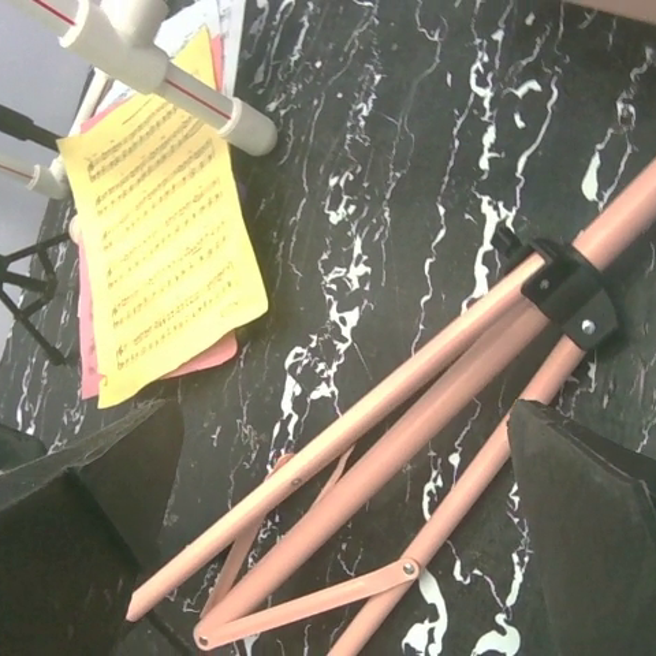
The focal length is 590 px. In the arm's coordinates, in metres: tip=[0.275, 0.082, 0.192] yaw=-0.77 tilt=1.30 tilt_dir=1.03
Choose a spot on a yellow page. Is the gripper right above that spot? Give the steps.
Yellow page: at (175, 280)
Going straight down, the gripper lands at: (587, 471)
Gap right in the picture ~ -0.308 m
Gap up in the picture ~ 0.182 m
Picture right, in the arm's axes = (cos(yaw), sin(yaw)) = (cos(-0.77), sin(-0.77)) = (0.718, -0.696)
Picture up, in the arm's axes = (-sin(yaw), cos(yaw)) = (0.696, 0.718)
Move = gap right * picture right + gap up * picture up = -0.308 * (0.718, -0.696) + 0.182 * (0.696, 0.718) = (-0.094, 0.345) m
Goal = tip + move = (0.275, 0.082) + (-0.094, 0.345) = (0.181, 0.427) m
Distance to move = sqrt((-0.094)**2 + 0.345**2) = 0.358 m
Lined up (within 0.02 m)? 0.358 >= 0.02, so no
